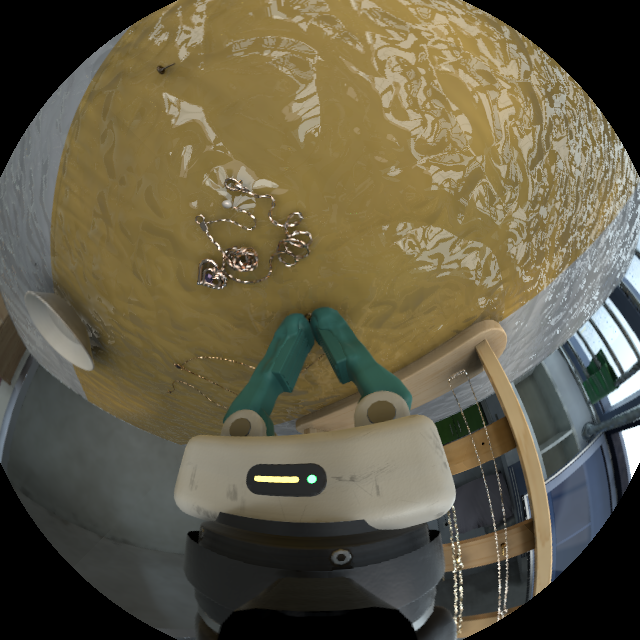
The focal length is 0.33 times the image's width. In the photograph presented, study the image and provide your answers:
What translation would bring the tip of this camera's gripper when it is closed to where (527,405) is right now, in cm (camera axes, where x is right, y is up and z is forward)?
(140.2, -57.3, 71.8)

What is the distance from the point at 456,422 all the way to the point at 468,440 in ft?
6.980

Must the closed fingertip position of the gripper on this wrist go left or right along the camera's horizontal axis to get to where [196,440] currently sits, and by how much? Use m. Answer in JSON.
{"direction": "left", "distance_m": 0.033}

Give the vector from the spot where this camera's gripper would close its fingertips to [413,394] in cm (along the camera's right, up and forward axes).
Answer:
(9.8, -7.2, 6.5)

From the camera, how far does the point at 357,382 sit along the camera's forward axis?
79 mm

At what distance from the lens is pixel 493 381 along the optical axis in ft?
0.372

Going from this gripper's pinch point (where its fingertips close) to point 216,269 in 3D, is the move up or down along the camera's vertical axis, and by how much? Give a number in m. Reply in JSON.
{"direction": "up", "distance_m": 0.027}

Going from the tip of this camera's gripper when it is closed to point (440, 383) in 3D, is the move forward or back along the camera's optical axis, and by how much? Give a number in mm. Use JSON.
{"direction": "forward", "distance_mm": 55}

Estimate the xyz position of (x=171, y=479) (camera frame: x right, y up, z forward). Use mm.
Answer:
(-2633, -2828, 2307)

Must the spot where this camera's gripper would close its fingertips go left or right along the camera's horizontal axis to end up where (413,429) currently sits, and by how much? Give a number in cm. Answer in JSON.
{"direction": "right", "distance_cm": 2.5}

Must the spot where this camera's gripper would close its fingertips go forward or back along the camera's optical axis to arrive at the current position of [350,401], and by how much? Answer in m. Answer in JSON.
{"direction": "forward", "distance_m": 0.070}

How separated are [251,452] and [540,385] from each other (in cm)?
171.4

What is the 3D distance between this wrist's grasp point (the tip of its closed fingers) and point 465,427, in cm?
223.3

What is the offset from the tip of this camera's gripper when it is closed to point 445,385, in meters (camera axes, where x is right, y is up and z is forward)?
(0.134, -0.065, 0.061)

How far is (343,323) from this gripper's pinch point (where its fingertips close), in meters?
0.025

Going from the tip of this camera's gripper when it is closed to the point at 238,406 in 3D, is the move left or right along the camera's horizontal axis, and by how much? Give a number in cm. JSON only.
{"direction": "left", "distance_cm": 2.9}

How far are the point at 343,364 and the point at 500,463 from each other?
2.859 metres

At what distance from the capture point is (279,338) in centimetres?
10.6

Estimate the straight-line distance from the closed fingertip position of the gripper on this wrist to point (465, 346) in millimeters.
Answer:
119

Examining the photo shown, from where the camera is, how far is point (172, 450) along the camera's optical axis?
267.8 centimetres
